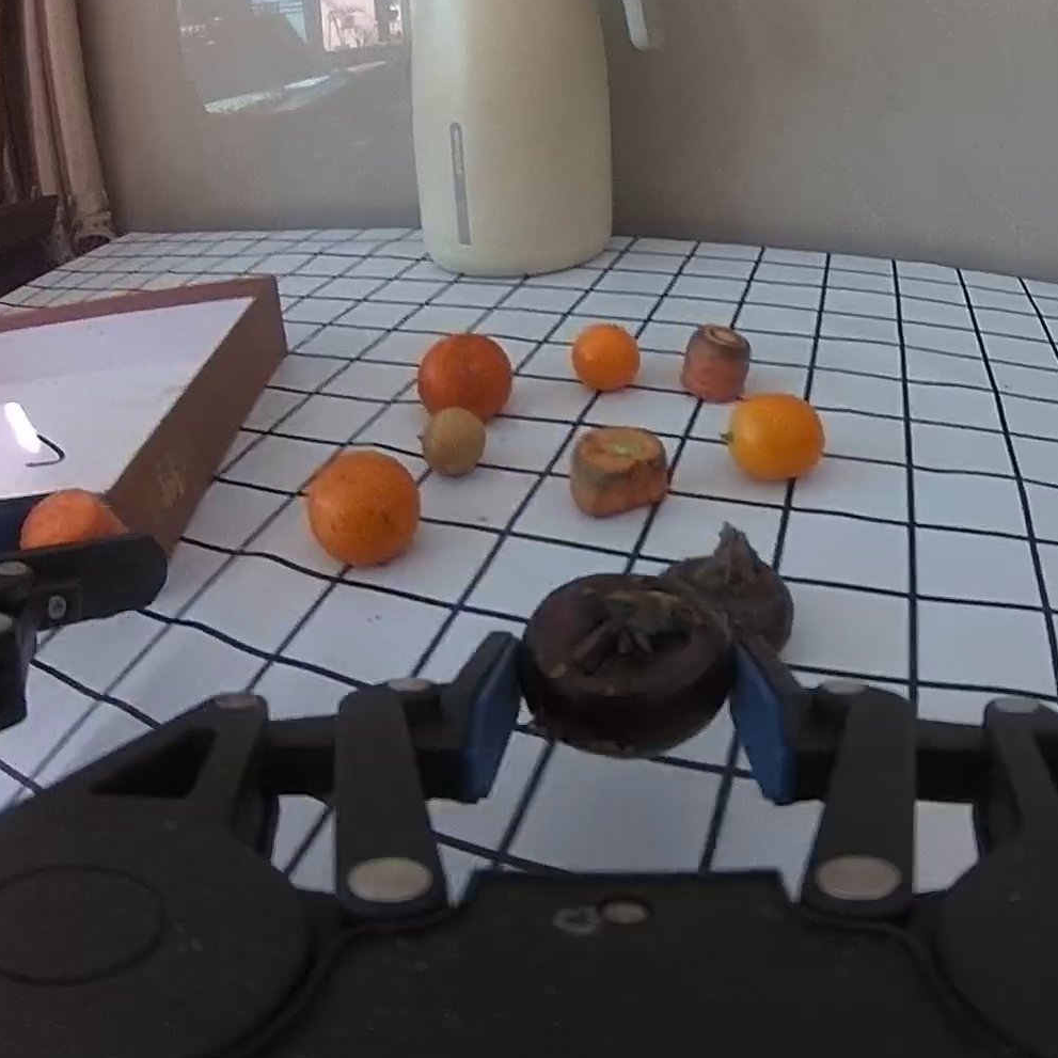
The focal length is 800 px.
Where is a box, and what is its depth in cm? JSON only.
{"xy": [127, 396], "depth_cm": 38.0}
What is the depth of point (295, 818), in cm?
17.7
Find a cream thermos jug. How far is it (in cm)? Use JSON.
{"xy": [507, 59], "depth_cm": 43.6}
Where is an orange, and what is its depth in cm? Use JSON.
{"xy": [365, 502], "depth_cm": 25.1}
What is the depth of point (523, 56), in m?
0.437
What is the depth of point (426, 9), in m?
0.437
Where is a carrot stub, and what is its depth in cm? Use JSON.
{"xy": [714, 362], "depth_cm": 35.2}
